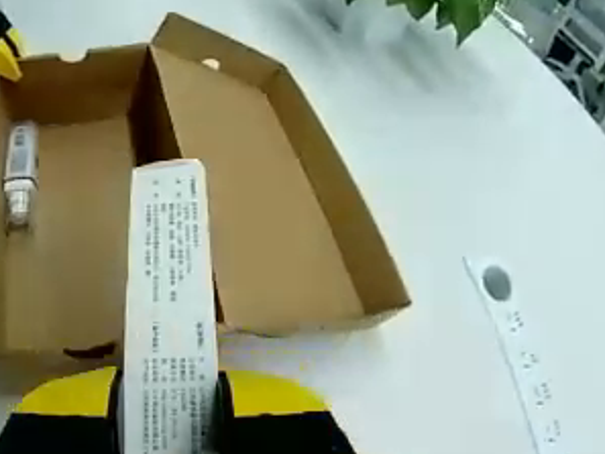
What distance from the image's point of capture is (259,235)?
30.7 centimetres

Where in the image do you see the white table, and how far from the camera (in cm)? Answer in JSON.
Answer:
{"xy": [536, 192], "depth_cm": 54.1}

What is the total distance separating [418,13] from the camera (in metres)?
0.566

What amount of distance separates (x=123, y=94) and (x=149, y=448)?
1.265ft

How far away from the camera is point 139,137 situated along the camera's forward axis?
1.325ft

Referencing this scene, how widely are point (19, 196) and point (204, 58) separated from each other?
9.20 inches

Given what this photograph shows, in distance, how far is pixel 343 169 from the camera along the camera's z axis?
1.285ft

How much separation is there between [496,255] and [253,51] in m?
0.347

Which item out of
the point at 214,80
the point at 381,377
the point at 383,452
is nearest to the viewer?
the point at 383,452

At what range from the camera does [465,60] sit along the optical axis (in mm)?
728

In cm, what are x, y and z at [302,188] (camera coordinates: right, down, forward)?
(0.0, -3.6, 40.1)

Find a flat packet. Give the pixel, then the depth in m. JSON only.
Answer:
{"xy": [170, 336], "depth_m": 0.116}

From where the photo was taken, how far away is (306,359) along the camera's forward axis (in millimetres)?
326

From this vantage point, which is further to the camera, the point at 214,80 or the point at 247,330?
the point at 214,80

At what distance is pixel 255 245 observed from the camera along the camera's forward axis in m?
0.295

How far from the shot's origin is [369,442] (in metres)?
0.299

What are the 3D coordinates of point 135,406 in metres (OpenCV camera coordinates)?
(-0.042, 0.050, 0.103)

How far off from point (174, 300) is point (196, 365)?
0.021 metres

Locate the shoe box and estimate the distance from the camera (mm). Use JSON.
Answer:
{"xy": [282, 212], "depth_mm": 352}

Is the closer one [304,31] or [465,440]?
[465,440]
